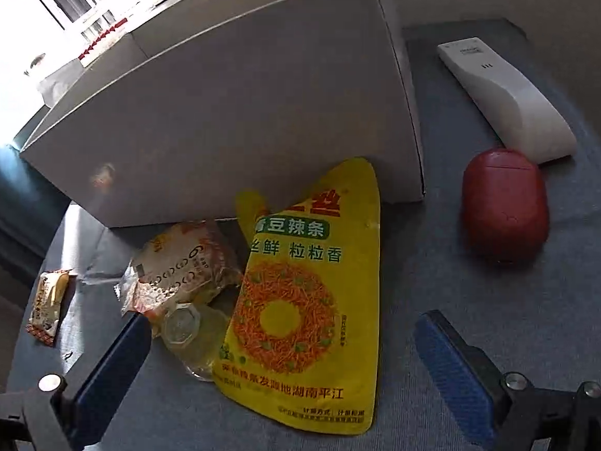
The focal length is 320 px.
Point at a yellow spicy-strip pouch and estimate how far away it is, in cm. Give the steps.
Position in the image: (298, 357)
Endpoints: (241, 289), (378, 298)
Size in pixels = sqrt((378 - 241)^2 + (298 - 289)^2) = 137 px
Physical size ≈ 5.9 cm
Distance = focal length * physical size / size in pixels = 320 * 5.9 / 137 = 13.8 cm
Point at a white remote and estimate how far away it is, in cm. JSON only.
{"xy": [529, 124], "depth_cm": 12.9}
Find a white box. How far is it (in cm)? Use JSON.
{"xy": [269, 73], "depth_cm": 11.3}
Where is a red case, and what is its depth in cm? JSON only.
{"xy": [503, 190], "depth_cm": 11.9}
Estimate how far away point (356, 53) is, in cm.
9.9
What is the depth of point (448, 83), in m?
0.206
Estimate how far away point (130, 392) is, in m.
0.173
